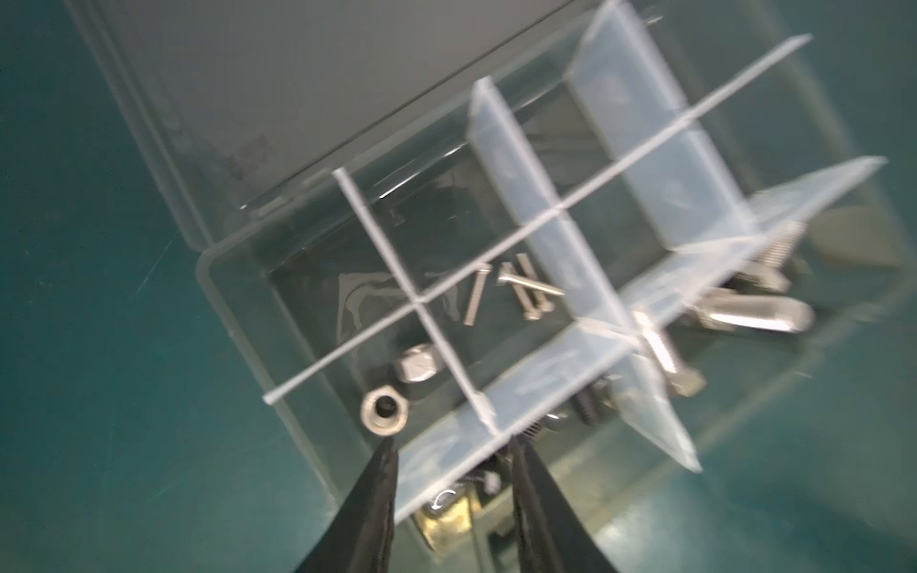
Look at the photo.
| left/right shift for the silver nut at 383,409 | left by 0.038 m |
| the silver nut at 383,409 approach depth from fingertips | 0.070 m |
